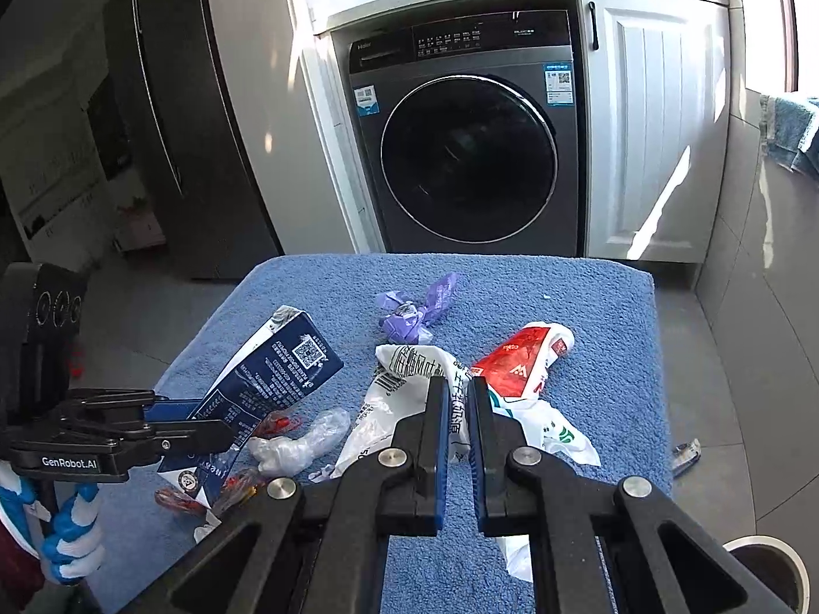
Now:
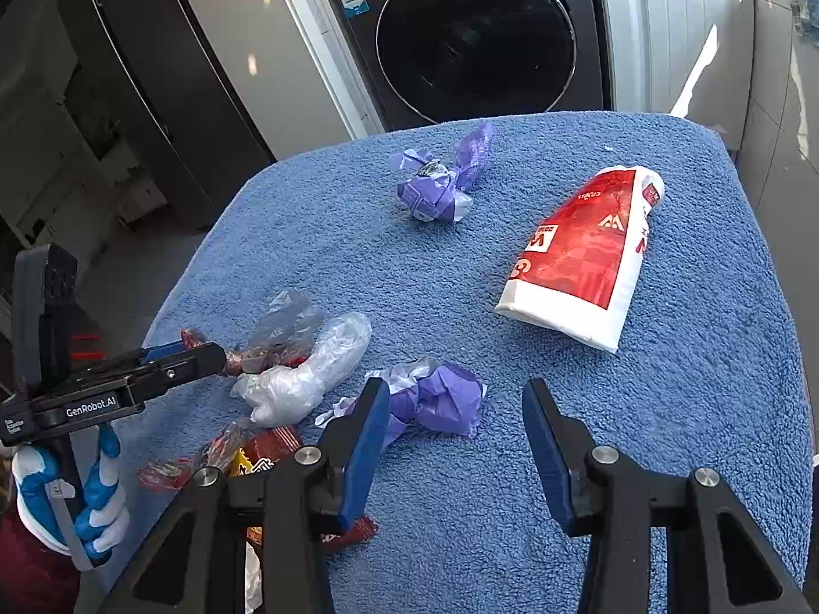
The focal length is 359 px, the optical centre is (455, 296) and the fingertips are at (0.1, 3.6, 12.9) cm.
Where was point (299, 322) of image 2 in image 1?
[297, 406]
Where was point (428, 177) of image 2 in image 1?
[401, 316]
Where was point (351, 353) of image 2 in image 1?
[335, 436]
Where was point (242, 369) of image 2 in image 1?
[252, 433]
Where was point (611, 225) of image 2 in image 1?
[519, 373]
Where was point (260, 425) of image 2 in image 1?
[266, 474]
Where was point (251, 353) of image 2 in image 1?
[263, 423]
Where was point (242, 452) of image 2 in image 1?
[254, 489]
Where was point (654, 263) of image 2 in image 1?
[555, 396]
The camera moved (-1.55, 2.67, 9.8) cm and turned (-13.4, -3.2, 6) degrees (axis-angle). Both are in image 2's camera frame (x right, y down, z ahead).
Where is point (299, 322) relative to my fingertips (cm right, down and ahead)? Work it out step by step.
In image 1: (297, 406)
Lens distortion: too large to triangulate
Depth ≈ 21.2 cm
Right of the camera ≈ -9.9 cm
Down from the camera ≈ 1.7 cm
From the fingertips = (right, down, depth) - fingertips = (-9.9, 1.7, 21.2) - (0.1, 3.6, 12.9) = (-10.0, -1.9, 8.3) cm
Between the fingers? no
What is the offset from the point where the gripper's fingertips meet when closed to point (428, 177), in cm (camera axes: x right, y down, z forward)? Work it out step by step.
In image 1: (401, 316)
Lens distortion: too large to triangulate
Depth ≈ 23.5 cm
Right of the camera ≈ -1.8 cm
Down from the camera ≈ -8.1 cm
From the fingertips = (right, down, depth) - fingertips = (-1.8, -8.1, 23.5) - (0.1, 3.6, 12.9) = (-1.9, -11.7, 10.6) cm
Between the fingers? no
